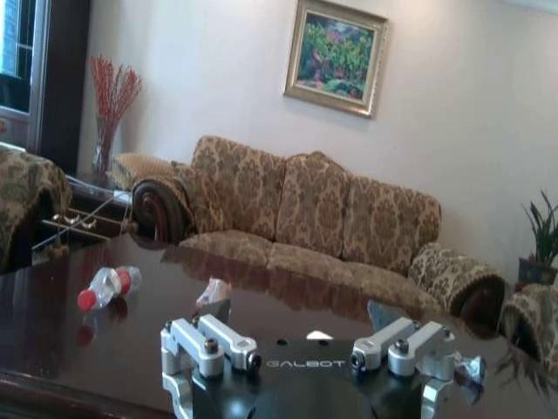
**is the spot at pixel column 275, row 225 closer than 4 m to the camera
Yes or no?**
yes

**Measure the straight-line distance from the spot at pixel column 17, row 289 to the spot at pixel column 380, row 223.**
about 2.09 m

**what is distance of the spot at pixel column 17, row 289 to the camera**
about 0.67 m

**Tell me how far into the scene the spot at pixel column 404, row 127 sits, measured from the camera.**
about 2.52 m

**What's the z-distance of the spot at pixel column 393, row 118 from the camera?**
about 2.52 m

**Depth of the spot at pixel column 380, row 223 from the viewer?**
about 2.22 m

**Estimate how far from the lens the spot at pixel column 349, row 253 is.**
about 2.21 m

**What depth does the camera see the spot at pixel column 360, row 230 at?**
about 2.22 m

